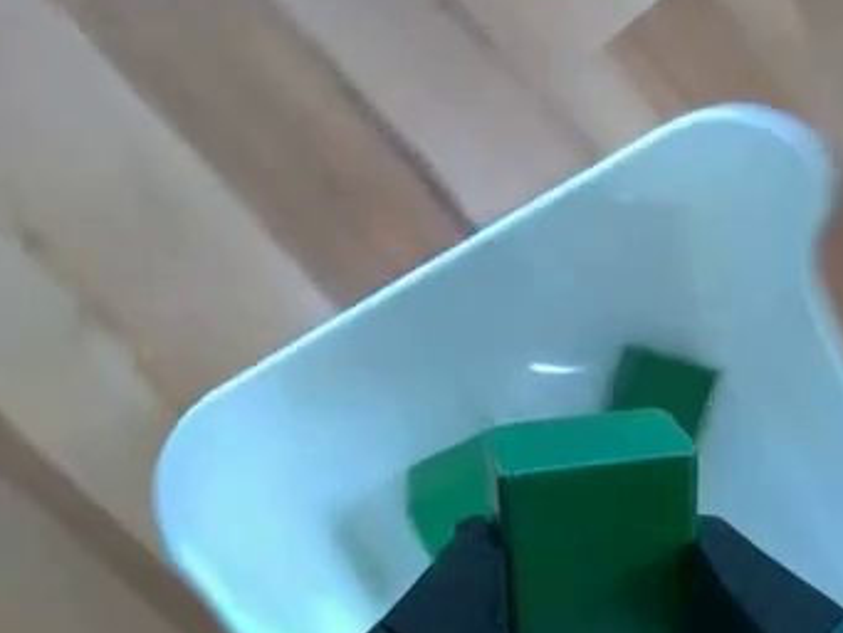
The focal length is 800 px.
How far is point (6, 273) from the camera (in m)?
0.213
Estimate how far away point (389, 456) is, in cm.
23.4
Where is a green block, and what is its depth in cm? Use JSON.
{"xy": [661, 382], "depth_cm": 22.5}
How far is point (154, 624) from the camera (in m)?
0.245
